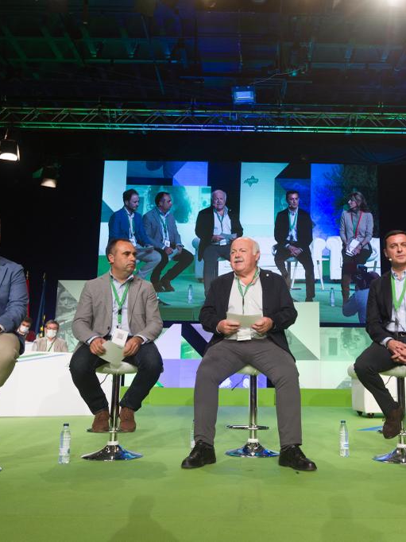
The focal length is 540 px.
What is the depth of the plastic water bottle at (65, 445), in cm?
300.0
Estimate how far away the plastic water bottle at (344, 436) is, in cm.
339.3
